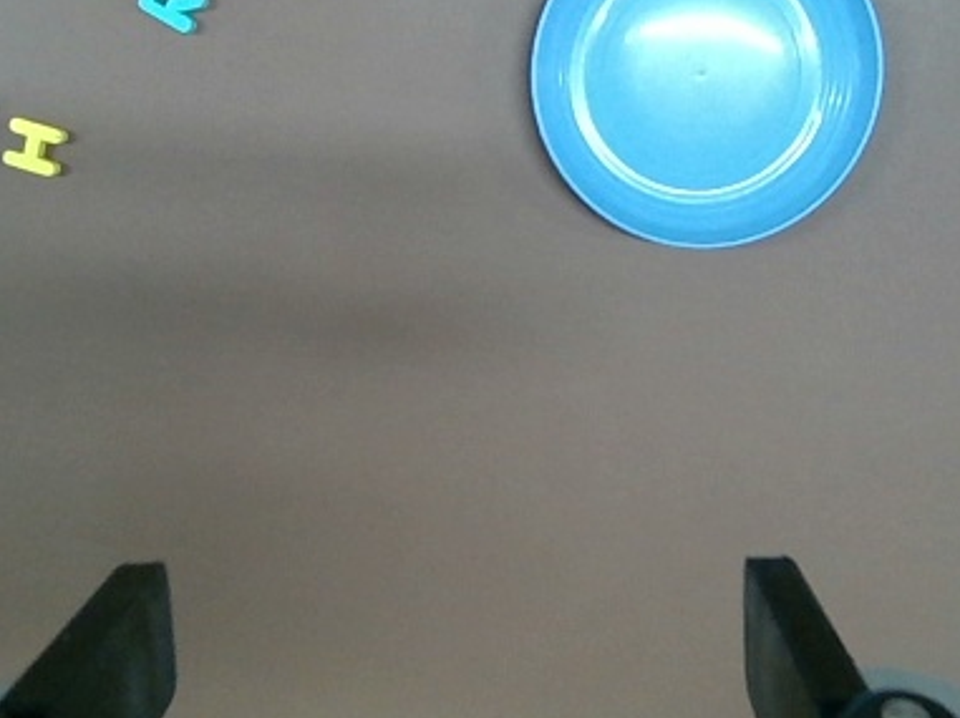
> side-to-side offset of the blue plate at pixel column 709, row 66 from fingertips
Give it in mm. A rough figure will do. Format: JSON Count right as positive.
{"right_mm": 120}
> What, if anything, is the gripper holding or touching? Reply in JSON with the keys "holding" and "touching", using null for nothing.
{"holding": null, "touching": null}
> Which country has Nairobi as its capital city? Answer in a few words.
Kenya
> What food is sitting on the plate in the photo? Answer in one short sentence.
There is no food on the plate; it is empty.
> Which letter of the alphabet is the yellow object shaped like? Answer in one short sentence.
The yellow object is shaped like the letter H.
